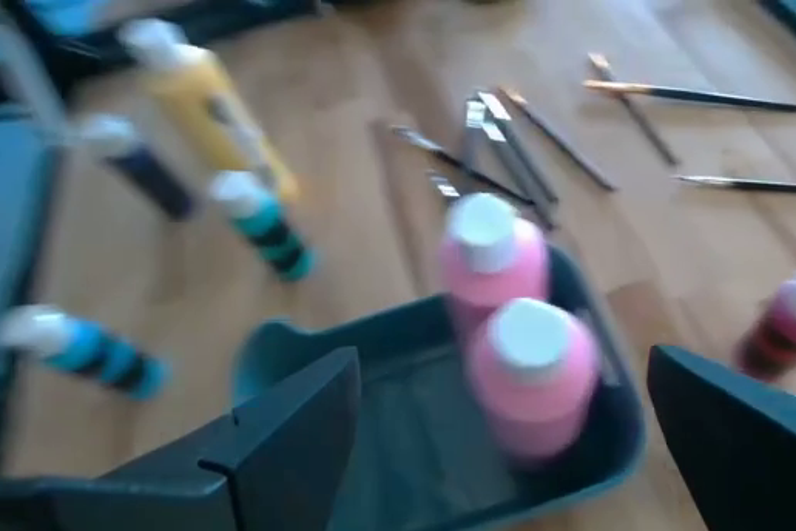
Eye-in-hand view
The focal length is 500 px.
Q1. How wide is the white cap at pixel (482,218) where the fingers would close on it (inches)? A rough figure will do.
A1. I'd say 1 inch.

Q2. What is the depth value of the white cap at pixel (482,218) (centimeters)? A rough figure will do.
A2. Around 20 centimeters.

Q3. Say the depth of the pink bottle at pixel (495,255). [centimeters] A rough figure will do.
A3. I'd say 20 centimeters.

